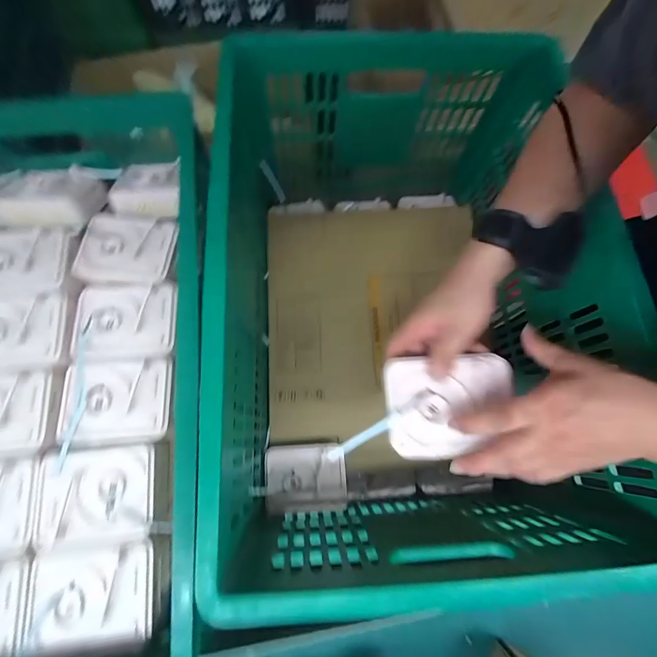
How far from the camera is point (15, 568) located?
33.5cm

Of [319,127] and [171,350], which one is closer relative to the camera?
[171,350]

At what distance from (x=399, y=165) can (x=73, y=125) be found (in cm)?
54.5

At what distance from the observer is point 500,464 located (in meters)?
0.303

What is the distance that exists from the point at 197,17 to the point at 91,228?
3.028ft

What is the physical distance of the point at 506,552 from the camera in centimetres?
34.6

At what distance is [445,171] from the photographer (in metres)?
0.691

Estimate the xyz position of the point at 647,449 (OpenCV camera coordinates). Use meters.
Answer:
(0.243, 0.092, 0.257)

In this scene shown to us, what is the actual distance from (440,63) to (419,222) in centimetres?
33.9

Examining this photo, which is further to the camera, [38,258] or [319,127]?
[319,127]

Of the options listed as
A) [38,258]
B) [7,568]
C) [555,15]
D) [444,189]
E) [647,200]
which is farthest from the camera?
[555,15]

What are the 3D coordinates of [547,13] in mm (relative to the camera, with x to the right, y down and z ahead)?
(652, -937, 1008)

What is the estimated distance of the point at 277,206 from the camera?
0.729m

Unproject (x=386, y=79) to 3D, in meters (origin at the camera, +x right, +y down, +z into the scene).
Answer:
(0.087, -0.377, 0.508)

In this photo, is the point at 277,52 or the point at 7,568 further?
the point at 277,52

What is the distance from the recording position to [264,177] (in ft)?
2.239

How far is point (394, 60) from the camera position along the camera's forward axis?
1.575 feet

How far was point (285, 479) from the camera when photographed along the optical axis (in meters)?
0.515

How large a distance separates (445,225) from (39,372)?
80.2cm

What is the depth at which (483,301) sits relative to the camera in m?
0.327

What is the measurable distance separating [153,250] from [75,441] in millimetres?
254

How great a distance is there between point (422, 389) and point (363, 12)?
112.5cm

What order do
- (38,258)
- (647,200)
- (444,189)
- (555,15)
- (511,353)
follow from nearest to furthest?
(647,200)
(38,258)
(511,353)
(444,189)
(555,15)
